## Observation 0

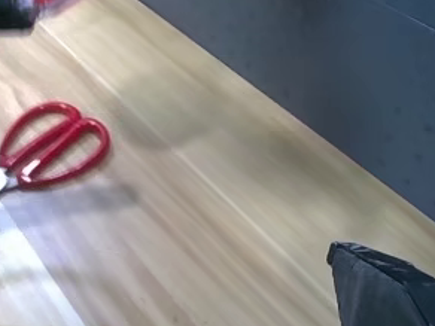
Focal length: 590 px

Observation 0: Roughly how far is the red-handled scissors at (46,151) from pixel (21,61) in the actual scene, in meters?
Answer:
0.138 meters.
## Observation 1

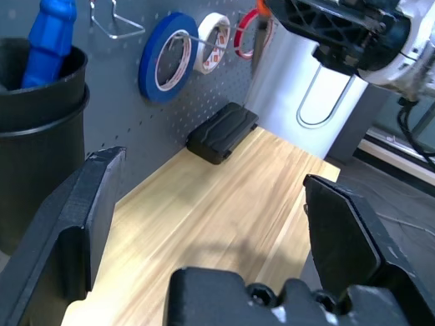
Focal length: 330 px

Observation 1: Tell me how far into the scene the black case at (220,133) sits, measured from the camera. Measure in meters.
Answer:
0.669 meters.
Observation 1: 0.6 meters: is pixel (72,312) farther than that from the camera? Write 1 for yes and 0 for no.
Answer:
0
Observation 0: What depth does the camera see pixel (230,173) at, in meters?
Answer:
0.462 meters.
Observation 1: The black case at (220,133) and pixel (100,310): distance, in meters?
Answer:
0.395 meters.
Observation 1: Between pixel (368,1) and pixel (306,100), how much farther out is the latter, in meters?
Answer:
0.791 meters.
